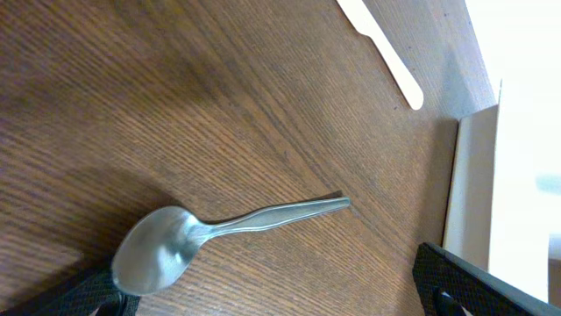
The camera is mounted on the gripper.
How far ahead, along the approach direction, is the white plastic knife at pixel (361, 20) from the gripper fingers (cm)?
~15.9 cm
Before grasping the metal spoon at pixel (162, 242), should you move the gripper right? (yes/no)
no
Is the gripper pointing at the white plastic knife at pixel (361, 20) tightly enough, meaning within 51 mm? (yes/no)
no
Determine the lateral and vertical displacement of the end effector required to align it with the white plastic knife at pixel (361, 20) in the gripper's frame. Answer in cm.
right by 5.9 cm, up by 7.2 cm
